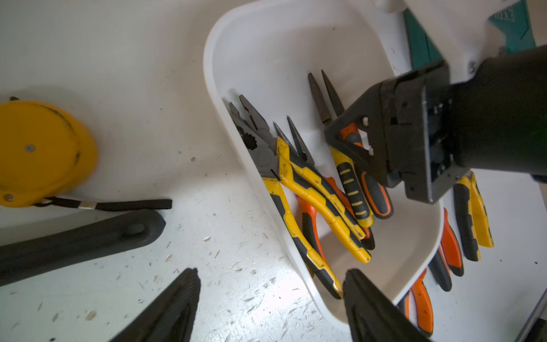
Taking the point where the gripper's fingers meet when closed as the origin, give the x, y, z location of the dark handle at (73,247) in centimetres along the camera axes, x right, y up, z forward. (-13.6, 0.1, 3.4)
